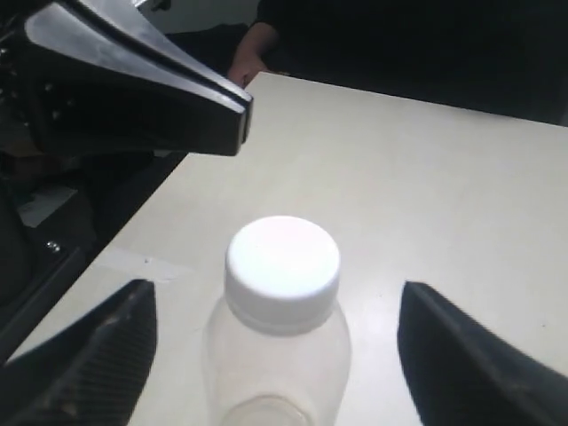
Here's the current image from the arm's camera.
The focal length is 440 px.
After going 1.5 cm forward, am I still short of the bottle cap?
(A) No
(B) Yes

(B) Yes

